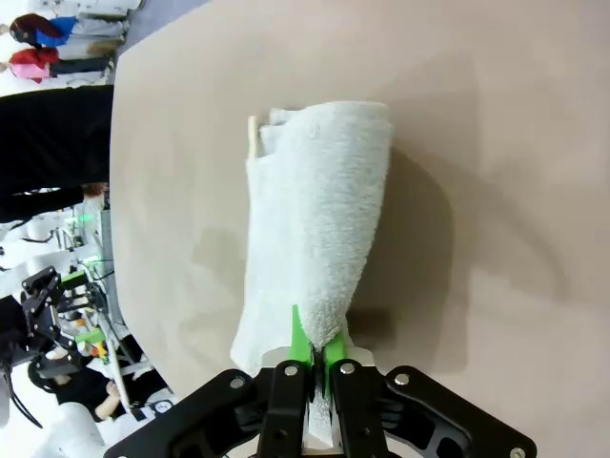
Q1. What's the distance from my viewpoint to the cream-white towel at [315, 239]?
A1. approximately 12.9 cm

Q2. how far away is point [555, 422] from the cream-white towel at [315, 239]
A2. approximately 17.2 cm

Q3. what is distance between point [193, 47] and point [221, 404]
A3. approximately 37.7 cm

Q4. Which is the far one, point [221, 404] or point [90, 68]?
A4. point [90, 68]

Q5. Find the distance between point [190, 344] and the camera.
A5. approximately 44.6 cm

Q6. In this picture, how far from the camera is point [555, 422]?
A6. approximately 13.7 cm

